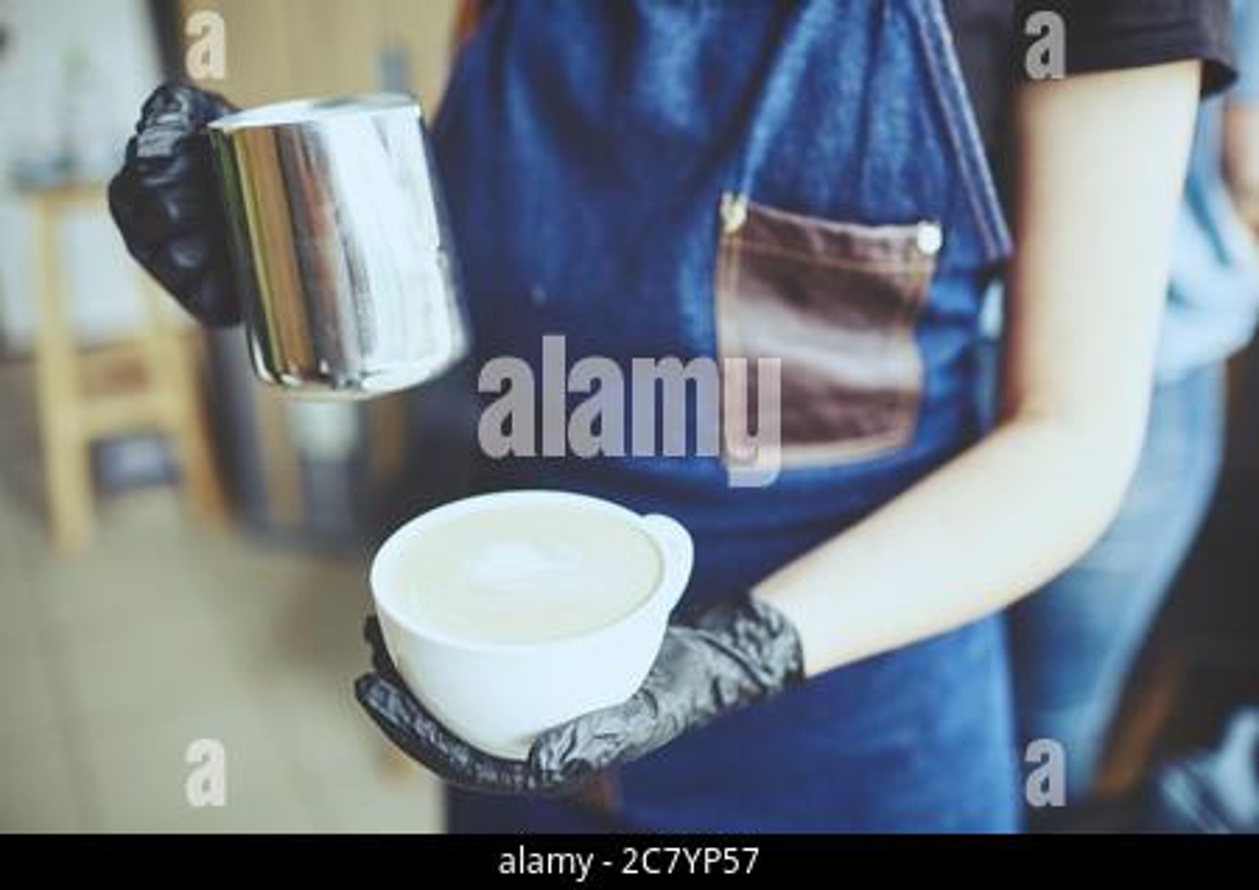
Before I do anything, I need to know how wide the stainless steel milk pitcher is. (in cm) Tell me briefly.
Approximately 8.7 cm.
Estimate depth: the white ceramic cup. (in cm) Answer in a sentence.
I'd say 63.9 cm.
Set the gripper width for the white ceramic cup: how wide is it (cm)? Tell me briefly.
Approximately 11.1 cm.
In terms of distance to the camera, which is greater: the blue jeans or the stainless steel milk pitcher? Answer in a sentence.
The blue jeans are deeper.
